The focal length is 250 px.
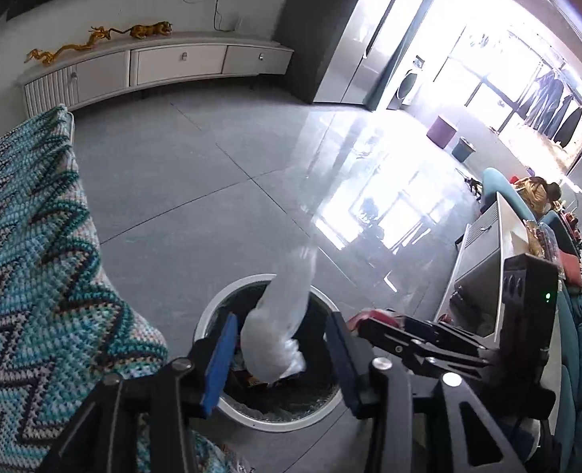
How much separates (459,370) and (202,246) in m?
0.699

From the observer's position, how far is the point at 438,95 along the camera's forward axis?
2.738 m

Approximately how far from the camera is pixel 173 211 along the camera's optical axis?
0.737 meters

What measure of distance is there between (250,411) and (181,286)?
0.403 metres

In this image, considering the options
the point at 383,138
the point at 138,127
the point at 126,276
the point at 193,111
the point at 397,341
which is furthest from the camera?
the point at 383,138

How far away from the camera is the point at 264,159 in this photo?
105.9cm

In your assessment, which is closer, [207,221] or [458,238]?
[207,221]

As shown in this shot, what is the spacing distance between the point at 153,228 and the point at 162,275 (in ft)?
0.556

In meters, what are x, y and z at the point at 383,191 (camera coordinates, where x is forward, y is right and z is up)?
(1.247, 0.501, 0.246)

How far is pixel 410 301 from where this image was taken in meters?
0.839

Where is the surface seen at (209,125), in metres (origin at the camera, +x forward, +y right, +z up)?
(1.120, -0.411, 0.579)

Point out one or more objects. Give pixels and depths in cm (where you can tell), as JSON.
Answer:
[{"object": "glossy grey tiled floor", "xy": [189, 176], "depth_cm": 85.5}, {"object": "long white low cabinet", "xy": [157, 68], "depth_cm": 98.3}, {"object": "dark liner", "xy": [223, 311]}, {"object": "crumpled clear plastic bag", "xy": [281, 328]}]

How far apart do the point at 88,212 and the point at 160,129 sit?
1090 millimetres

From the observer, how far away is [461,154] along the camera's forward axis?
8.593 feet

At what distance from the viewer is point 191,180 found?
0.848 m

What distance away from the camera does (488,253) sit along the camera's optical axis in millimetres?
653

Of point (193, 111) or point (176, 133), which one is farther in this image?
point (193, 111)

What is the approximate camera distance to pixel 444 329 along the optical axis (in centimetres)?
18.6
